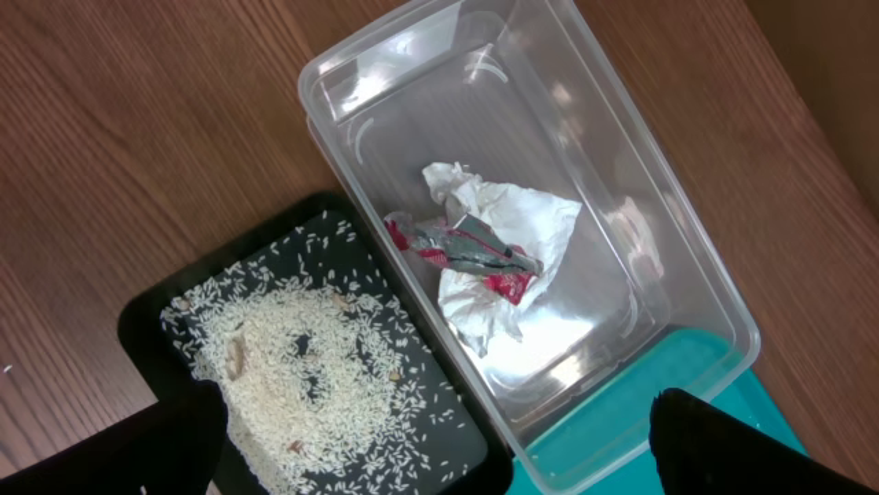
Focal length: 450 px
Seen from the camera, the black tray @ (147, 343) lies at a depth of 34cm.
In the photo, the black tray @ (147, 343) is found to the left of the gripper.
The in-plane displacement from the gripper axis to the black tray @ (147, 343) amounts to 22cm to the left and 14cm down.
